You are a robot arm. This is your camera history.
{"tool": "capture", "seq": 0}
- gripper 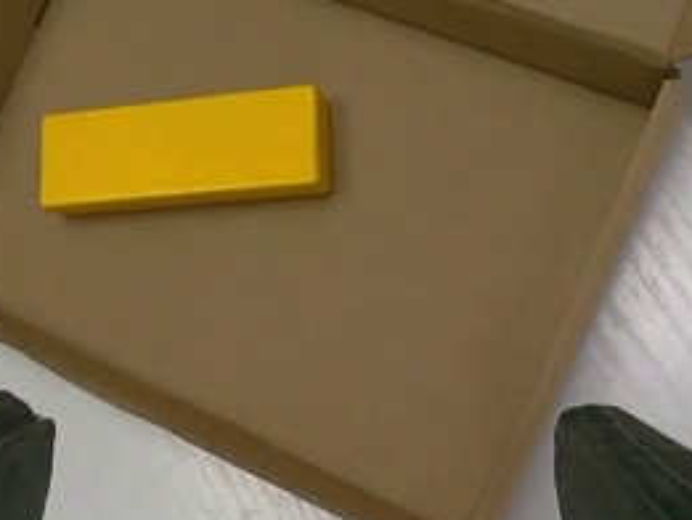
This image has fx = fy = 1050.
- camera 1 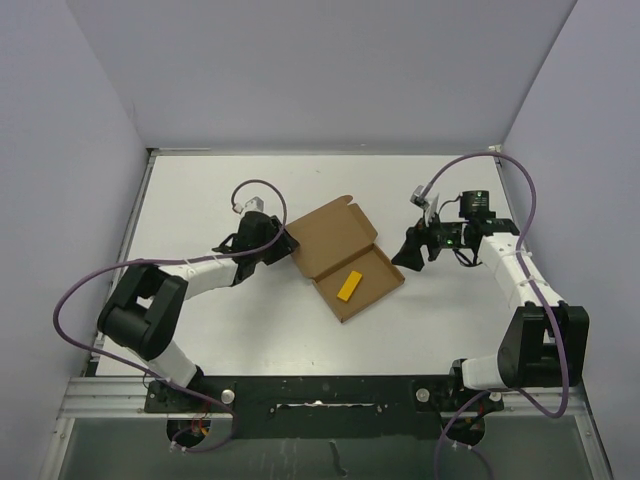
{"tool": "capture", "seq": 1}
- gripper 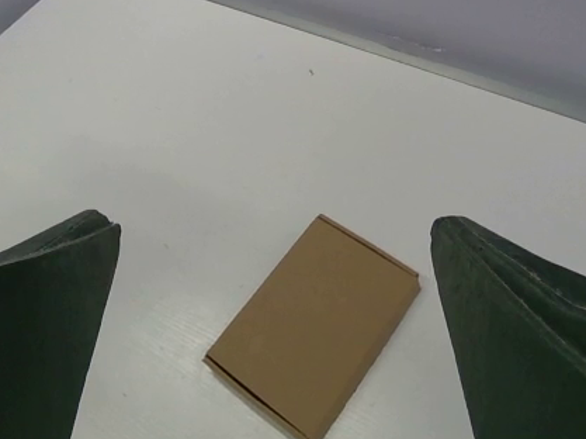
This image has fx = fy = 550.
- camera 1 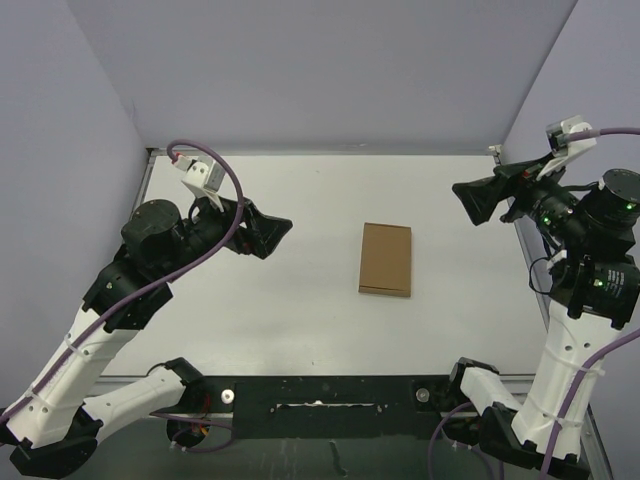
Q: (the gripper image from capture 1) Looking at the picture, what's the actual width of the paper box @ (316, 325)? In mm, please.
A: 137 millimeters
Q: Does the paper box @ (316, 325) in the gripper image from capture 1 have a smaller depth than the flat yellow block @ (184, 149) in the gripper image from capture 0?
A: nope
